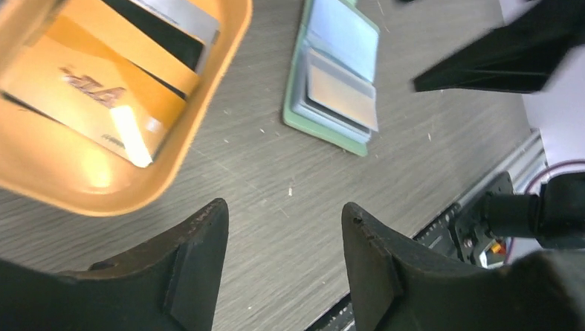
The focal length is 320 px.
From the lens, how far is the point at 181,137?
196mm

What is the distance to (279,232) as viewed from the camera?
269 mm

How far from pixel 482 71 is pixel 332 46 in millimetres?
152

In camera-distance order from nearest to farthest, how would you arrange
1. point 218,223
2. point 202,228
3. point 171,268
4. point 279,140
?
1. point 171,268
2. point 202,228
3. point 218,223
4. point 279,140

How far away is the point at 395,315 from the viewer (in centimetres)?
7.4

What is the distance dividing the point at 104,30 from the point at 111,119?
0.054 m

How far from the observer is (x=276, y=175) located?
272 mm

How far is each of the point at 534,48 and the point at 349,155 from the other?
0.176 metres

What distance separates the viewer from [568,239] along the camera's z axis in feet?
1.222

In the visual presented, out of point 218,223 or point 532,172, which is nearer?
point 218,223

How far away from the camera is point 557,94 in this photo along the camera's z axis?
0.609 metres

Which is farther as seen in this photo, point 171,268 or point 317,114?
point 317,114

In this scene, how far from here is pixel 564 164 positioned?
0.652 m

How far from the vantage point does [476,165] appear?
48.6 cm

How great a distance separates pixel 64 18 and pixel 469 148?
497 mm

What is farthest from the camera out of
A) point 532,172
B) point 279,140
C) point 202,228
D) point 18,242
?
point 532,172

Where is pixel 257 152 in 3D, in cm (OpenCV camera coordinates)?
(-2.9, -1.1, 26.3)

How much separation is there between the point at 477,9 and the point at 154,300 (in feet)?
2.145

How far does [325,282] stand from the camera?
0.960 ft

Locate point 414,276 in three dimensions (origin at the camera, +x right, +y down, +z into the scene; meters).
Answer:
(0.024, 0.022, 0.063)

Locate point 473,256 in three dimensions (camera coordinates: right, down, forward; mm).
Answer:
(248, 125, 437)

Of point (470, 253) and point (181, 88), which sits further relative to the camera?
point (470, 253)
